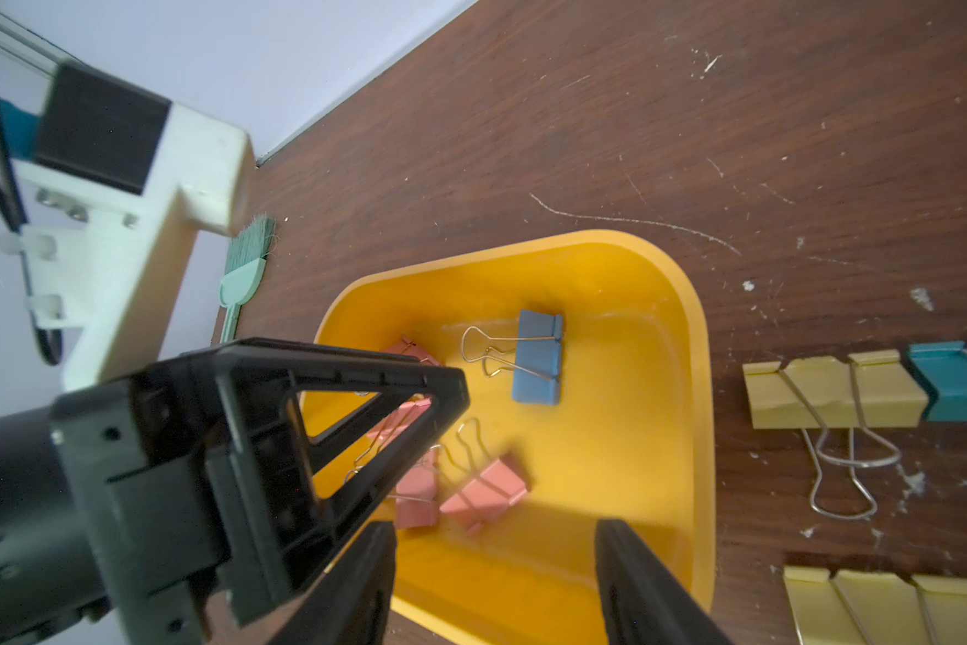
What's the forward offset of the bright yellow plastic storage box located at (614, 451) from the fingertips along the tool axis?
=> Estimated 87 mm.
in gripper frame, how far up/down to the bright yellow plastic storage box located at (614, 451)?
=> The TCP, moving up or down in the end effector's frame to center on the bright yellow plastic storage box located at (614, 451), needs to go 52 mm down.
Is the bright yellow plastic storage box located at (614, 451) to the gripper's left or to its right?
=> It's right for the bright yellow plastic storage box located at (614, 451).
